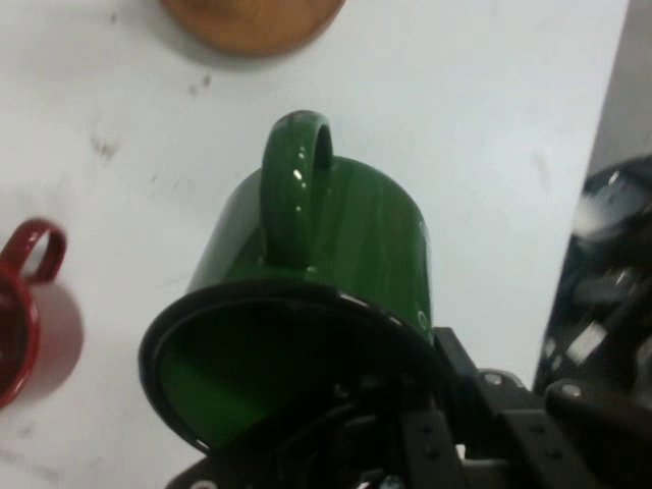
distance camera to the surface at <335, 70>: 17.2 in
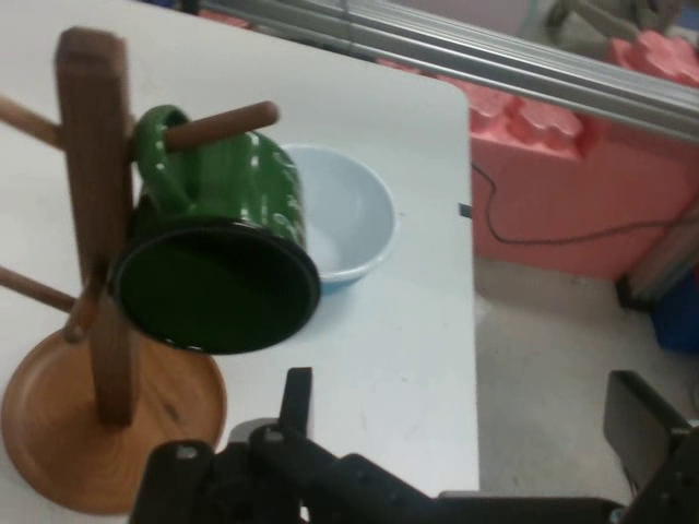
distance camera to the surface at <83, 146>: 10.0 in
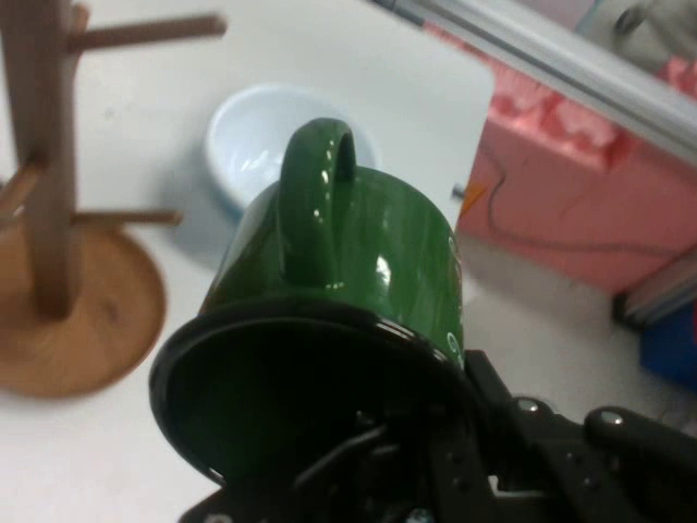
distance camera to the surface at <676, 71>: 42.0 in
